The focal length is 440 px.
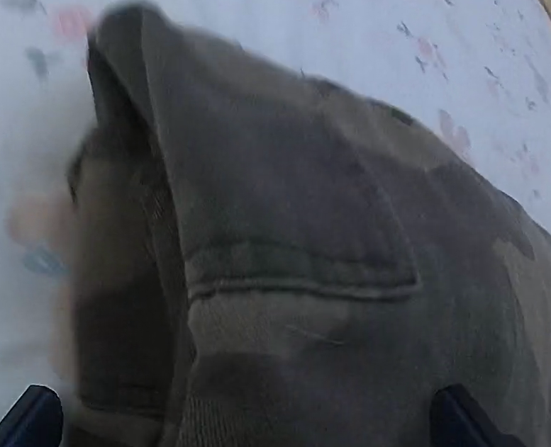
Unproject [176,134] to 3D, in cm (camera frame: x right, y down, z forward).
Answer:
(-2.1, -2.0, 9.3)

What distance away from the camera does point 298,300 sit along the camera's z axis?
91mm

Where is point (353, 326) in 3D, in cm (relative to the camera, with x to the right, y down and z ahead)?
(1.8, 2.3, 9.8)

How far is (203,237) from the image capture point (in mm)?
88

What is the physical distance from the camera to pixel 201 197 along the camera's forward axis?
0.09 metres

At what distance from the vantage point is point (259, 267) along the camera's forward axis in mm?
88

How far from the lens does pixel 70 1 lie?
148 millimetres

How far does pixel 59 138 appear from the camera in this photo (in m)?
0.14

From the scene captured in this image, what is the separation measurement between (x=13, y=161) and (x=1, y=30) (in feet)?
0.18

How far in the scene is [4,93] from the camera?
12.8 centimetres

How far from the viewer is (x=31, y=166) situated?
5.08 inches

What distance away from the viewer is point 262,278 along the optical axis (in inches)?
3.48

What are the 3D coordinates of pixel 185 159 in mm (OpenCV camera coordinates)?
(-19, -14, 91)
